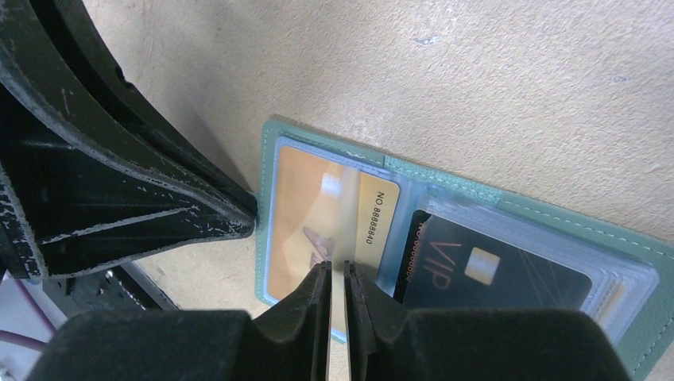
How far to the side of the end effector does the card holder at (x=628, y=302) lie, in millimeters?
right: 85
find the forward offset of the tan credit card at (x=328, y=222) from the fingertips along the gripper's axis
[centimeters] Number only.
1.9
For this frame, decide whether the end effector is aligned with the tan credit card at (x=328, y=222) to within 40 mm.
Yes.
